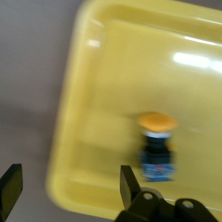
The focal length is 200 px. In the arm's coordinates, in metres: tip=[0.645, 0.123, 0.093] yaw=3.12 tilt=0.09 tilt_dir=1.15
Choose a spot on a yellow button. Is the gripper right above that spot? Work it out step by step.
Yellow button: at (157, 122)
Where the gripper would land: (78, 132)
Gap right in the image ~ 0.093 m
Gap up in the image ~ 0.020 m
Image right, in the arm's axes = (cos(yaw), sin(yaw)) = (cos(3.12), sin(3.12)) = (-1.000, 0.022)
Image up, in the arm's axes = (-sin(yaw), cos(yaw)) = (-0.022, -1.000)
Move = gap right * image right + gap up * image up = 0.093 * (-1.000, 0.022) + 0.020 * (-0.022, -1.000) = (-0.093, -0.018) m
New position = tip + move = (0.645, 0.123) + (-0.093, -0.018) = (0.552, 0.105) m
Length of the move = sqrt((-0.093)**2 + (-0.018)**2) = 0.095 m
Lined up (within 0.02 m)? 0.095 >= 0.02, so no
